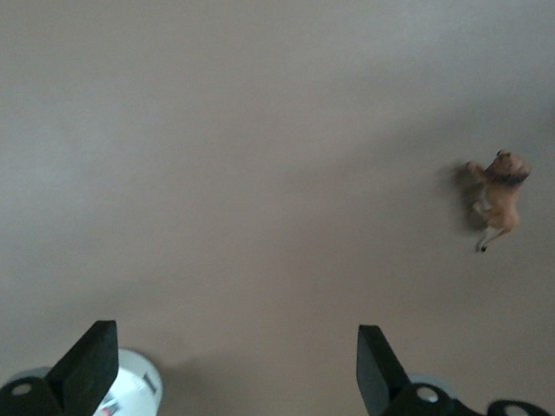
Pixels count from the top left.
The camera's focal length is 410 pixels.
In the left-right direction, the lion at (x=496, y=195) is displaced from the claw by 10.4 inches right.
Getting the fingertips onto the white cup at (x=129, y=407) requires moving 5.9 inches left, 8.6 inches down and 11.8 inches forward.
The forward offset of the lion at (x=496, y=195) from the gripper's fingertips along the gripper's axis is 11.1 inches.
